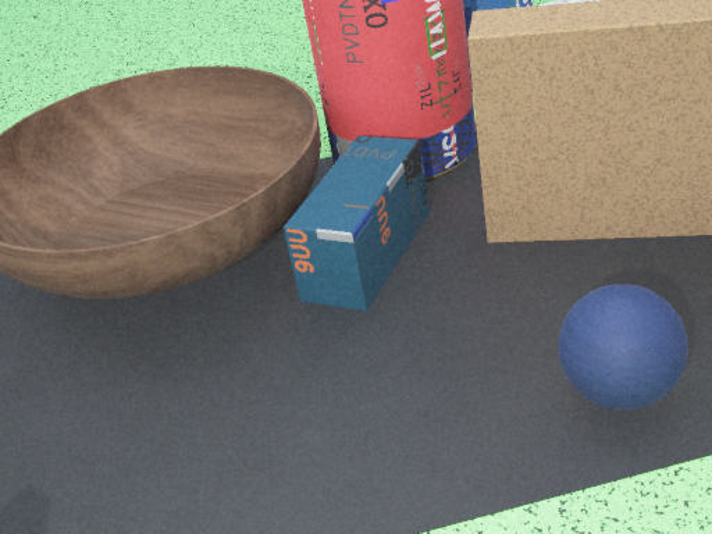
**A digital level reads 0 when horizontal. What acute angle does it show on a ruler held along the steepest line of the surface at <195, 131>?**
45°

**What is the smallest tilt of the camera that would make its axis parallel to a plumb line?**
55°

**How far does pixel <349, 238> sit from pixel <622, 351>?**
0.120 m

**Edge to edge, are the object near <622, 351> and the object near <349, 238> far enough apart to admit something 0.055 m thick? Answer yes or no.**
yes

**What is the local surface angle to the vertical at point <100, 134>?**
30°

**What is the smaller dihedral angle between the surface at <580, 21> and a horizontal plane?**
1°

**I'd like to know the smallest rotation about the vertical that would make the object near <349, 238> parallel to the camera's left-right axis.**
66°

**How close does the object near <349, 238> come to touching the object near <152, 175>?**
0.009 m

